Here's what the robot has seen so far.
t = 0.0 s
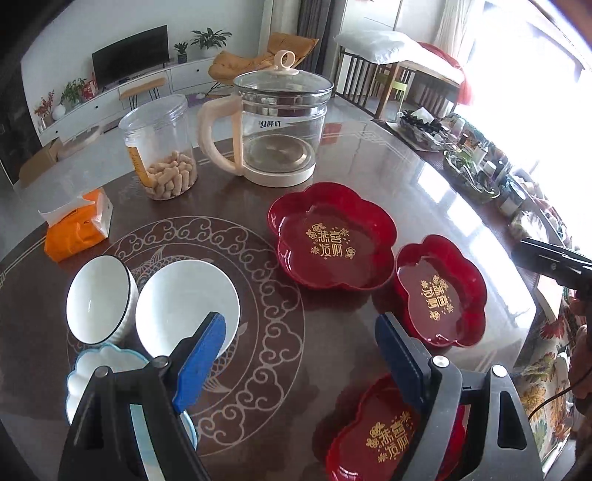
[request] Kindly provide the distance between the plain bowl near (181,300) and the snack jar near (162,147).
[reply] Approximately 22 centimeters.
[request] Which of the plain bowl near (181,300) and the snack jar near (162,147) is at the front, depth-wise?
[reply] The plain bowl.
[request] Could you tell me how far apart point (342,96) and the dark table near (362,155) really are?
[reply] Approximately 190 centimeters.
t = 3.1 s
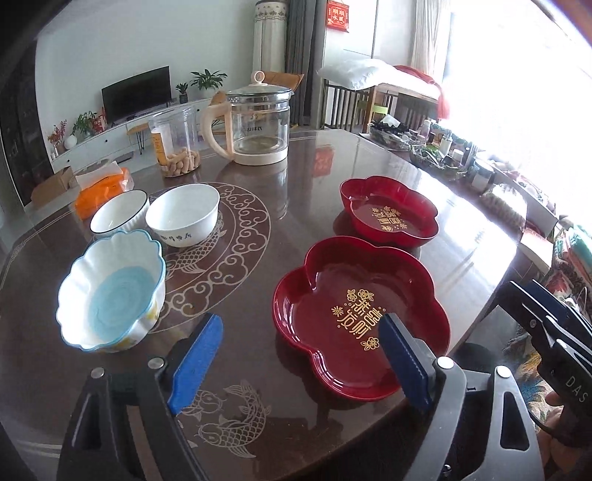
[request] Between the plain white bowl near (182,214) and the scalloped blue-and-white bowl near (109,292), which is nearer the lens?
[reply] The scalloped blue-and-white bowl.
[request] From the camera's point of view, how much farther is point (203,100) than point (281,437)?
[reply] Approximately 197 centimeters.
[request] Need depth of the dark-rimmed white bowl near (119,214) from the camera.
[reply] Approximately 30 centimeters.
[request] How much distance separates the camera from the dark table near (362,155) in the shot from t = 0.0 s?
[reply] Approximately 46 centimeters.
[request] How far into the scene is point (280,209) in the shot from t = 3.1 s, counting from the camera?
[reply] Approximately 37 centimeters.
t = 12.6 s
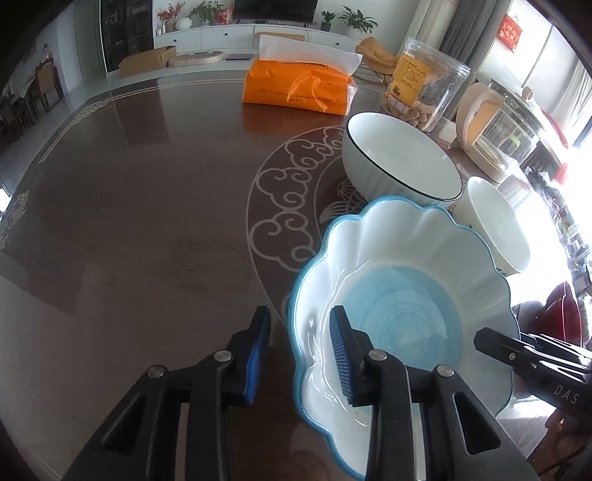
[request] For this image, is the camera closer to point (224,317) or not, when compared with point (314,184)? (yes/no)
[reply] Yes.
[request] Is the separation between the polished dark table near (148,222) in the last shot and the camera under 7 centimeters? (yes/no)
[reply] No.
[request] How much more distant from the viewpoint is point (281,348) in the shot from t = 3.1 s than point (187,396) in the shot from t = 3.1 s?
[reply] Approximately 14 centimeters.
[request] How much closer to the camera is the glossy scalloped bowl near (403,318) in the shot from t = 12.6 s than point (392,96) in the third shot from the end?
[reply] 152 centimeters.
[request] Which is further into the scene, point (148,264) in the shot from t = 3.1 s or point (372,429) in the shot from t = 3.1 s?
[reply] Point (148,264) in the shot from t = 3.1 s.
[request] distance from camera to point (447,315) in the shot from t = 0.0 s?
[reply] Approximately 27 centimeters.
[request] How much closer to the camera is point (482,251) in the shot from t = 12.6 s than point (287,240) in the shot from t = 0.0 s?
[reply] 17 centimeters.
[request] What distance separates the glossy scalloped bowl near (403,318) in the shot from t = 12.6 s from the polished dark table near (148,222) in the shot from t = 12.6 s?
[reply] Approximately 20 centimeters.
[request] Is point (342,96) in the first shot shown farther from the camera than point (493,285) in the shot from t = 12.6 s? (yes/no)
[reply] Yes.
